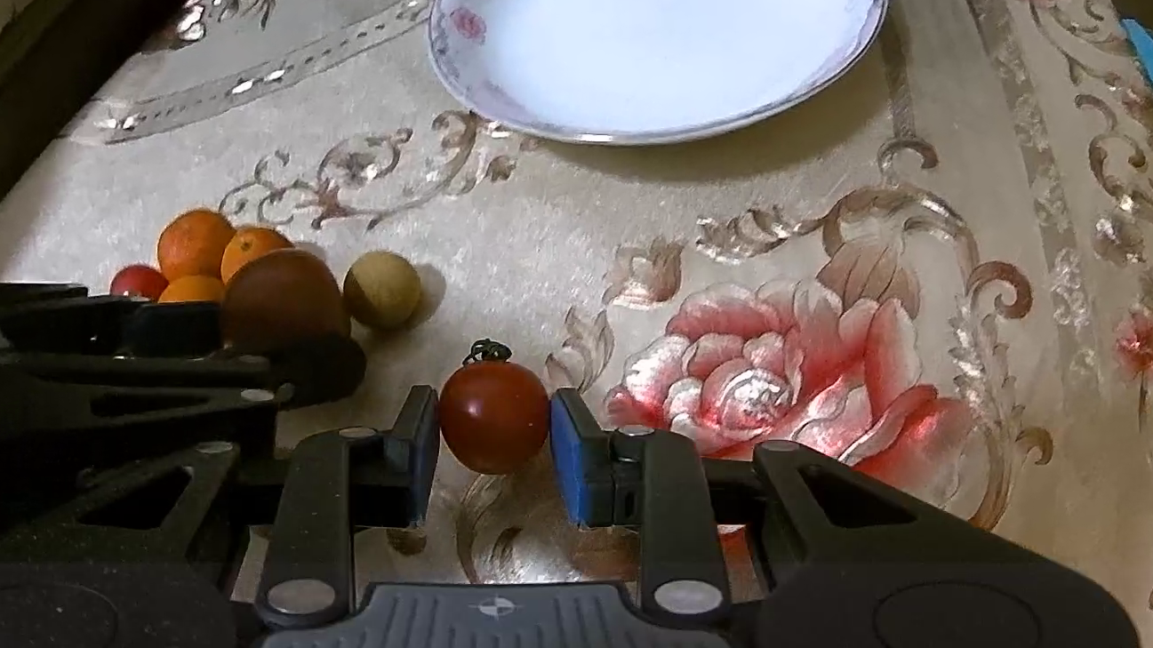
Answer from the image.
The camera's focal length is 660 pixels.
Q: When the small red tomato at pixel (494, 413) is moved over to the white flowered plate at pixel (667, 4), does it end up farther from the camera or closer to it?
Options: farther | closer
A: farther
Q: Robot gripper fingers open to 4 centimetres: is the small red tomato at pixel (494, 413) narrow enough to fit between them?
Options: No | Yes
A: Yes
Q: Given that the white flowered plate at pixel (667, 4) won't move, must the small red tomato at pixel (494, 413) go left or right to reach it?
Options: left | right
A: right
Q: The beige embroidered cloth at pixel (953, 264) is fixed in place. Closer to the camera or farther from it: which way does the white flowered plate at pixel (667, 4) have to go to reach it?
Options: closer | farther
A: closer
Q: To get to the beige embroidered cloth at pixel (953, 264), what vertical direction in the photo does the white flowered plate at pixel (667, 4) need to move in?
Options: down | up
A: down
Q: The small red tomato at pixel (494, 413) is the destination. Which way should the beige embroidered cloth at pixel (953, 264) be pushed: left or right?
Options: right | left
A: left
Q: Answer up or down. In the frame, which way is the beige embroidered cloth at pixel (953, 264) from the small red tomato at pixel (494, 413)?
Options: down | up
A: up
